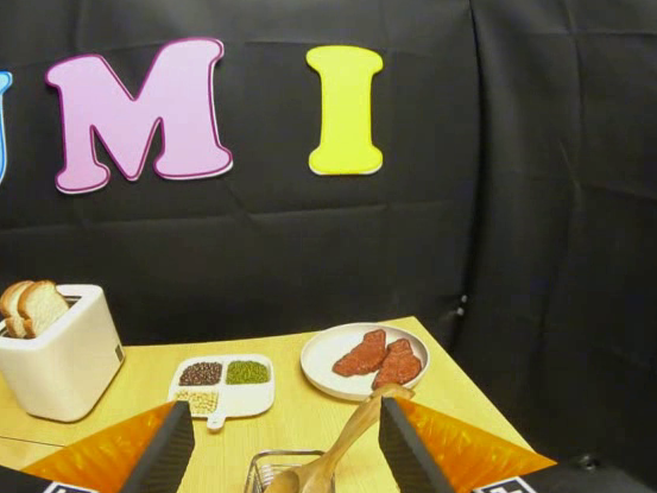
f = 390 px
- does the white toaster at (57, 353) exceed 65 cm in distance from the camera
[1] Yes
[2] No
- 2
- Work out how far the wooden spoon at (330, 460) is from the camera's viewpoint.
[1] 107.8 cm
[2] 27.2 cm
[3] 13.7 cm
[4] 54.2 cm
- 2
- Tell me how far into the scene the spot at (147, 78) sits, measured from the camera.
[1] 27.0 cm
[2] 59.0 cm
[3] 39.9 cm
[4] 18.3 cm
- 2
- Compare the depth of the spot at (496, 265) and the spot at (179, 140); which is closer to the camera?
[1] the spot at (496, 265)
[2] the spot at (179, 140)
- 2
